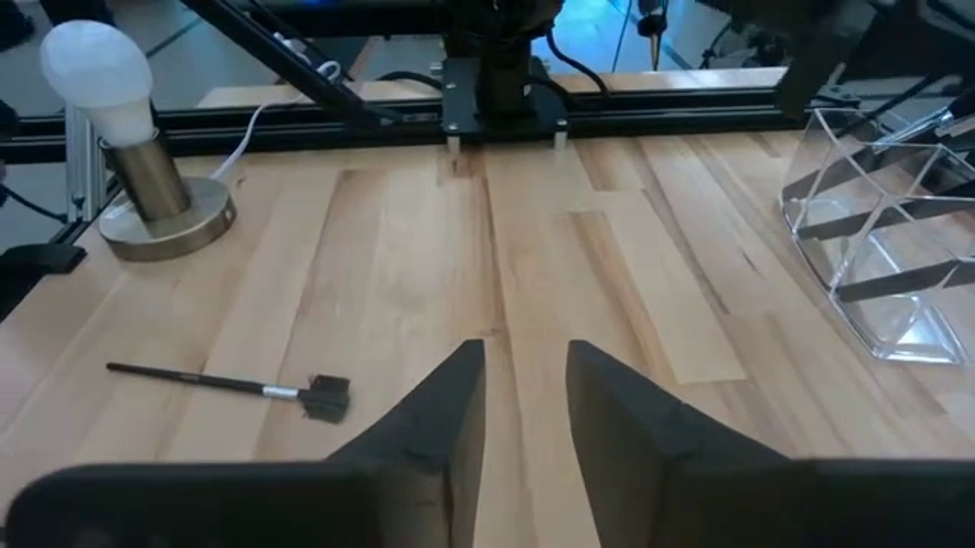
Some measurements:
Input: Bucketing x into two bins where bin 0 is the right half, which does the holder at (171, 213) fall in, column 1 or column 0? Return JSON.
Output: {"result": "column 1"}
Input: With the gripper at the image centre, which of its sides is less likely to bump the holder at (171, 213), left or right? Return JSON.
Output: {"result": "right"}
